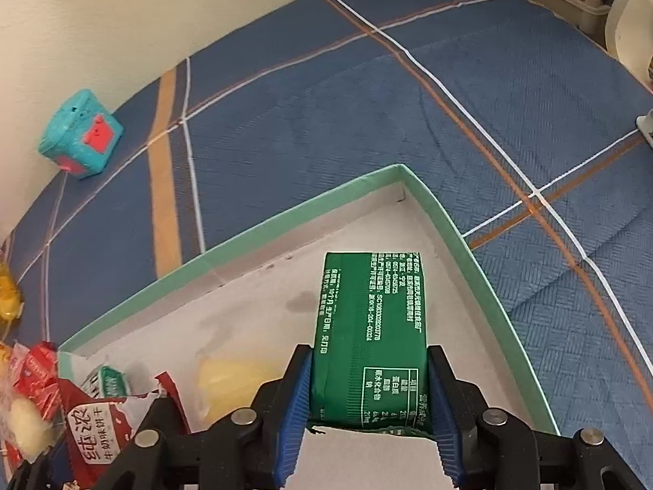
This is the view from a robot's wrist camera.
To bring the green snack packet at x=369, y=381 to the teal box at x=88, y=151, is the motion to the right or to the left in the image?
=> Left
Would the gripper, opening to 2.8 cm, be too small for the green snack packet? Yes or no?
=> Yes
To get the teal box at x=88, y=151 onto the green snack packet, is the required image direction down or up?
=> Down
